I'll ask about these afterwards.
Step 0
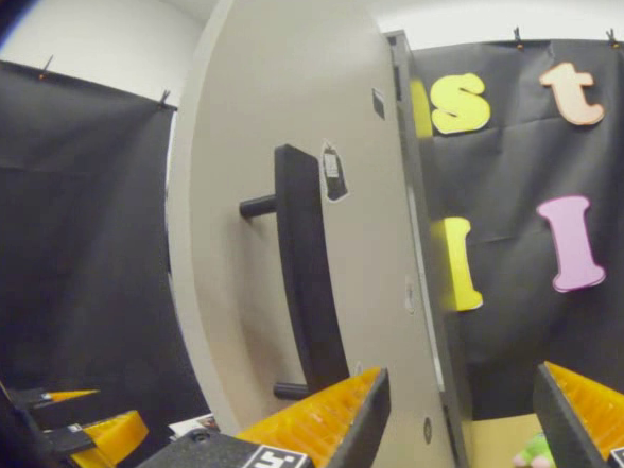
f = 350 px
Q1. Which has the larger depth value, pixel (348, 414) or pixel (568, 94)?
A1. Looks like pixel (568, 94).

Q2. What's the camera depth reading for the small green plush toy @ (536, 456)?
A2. Looks like 36.6 centimetres.

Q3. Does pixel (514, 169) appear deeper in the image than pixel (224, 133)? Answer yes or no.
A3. yes

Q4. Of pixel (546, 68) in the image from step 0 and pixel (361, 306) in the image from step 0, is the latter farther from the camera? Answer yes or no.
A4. no

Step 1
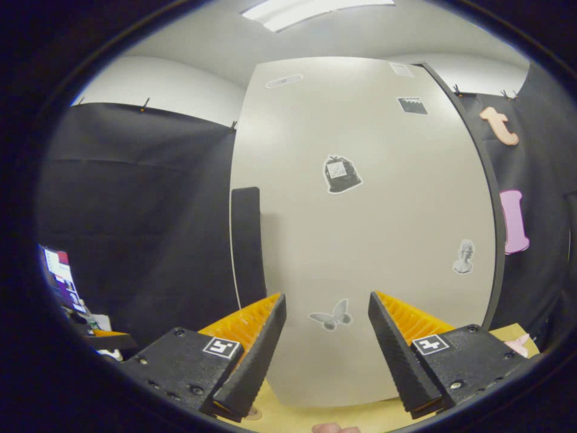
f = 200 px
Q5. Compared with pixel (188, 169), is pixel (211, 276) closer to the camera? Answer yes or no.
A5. yes

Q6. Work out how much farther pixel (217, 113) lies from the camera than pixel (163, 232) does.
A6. by 48.6 centimetres

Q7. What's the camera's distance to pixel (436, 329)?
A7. Close to 6.3 centimetres.

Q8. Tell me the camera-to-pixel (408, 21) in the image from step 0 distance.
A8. Somewhere near 102.1 centimetres.

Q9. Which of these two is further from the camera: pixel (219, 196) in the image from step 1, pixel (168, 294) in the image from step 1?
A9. Pixel (219, 196) in the image from step 1, by depth.

